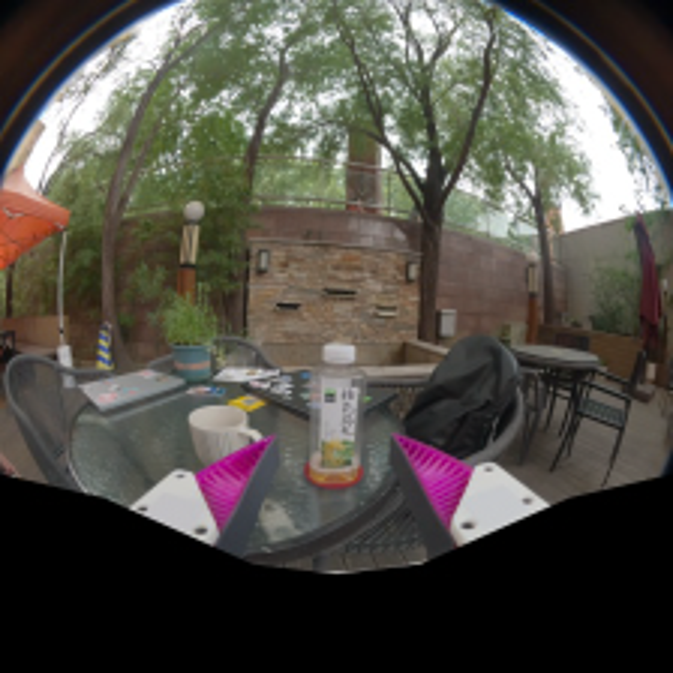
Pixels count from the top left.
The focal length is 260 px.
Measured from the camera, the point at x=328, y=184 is 3.34 m away.
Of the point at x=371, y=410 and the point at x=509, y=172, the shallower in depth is the point at x=371, y=410.
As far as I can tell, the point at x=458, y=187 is 3.50 m from the camera.
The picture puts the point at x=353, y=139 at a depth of 3.26 m.
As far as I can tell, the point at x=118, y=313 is 2.49 m from the camera.
